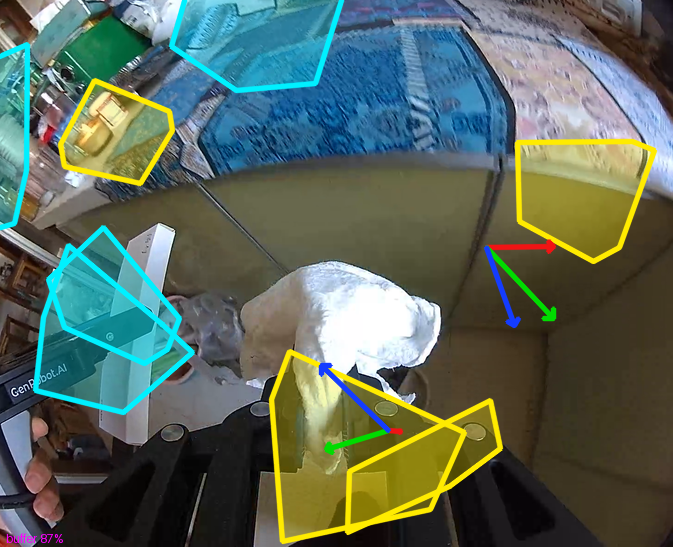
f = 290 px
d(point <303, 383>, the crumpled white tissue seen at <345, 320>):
29 mm
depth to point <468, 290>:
421 mm
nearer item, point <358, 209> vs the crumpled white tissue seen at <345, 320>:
the crumpled white tissue seen at <345, 320>
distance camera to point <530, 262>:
285 mm
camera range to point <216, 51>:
314 mm
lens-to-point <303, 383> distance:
90 mm
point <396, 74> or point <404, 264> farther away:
point <404, 264>
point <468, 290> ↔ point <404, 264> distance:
132 mm
